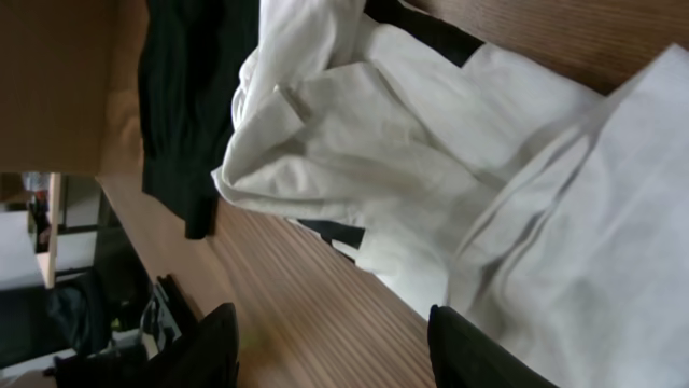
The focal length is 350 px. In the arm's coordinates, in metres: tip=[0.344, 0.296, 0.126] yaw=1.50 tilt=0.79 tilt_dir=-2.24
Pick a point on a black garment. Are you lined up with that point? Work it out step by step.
Black garment: at (201, 38)
Spot straight below the gripper: (479, 257)
Gap right in the picture ≈ -0.302 m
Gap up in the picture ≈ 0.198 m
Picture right, in the arm's axes = (cos(yaw), sin(yaw)) = (cos(1.50), sin(1.50)) = (0.071, 0.997)
Picture up, in the arm's axes = (-sin(yaw), cos(yaw)) = (-0.997, 0.071)
Move = gap right × picture right + gap up × picture up = -0.302 × (0.071, 0.997) + 0.198 × (-0.997, 0.071) = (-0.219, -0.287) m
Target = tip + move = (0.344, 0.296) + (-0.219, -0.287) = (0.125, 0.009) m
Length of the move = √((-0.219)² + (-0.287)²) = 0.361 m
Lined up (within 0.02 m)? 0.361 ≥ 0.02, so no
